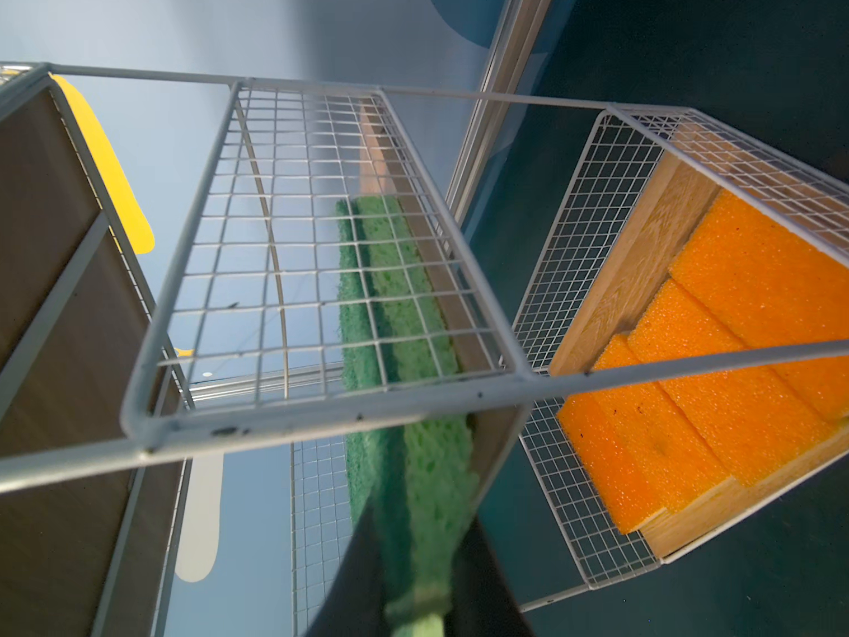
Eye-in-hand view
Measured at the fingertips, my distance to the green sponge is 2 centimetres.
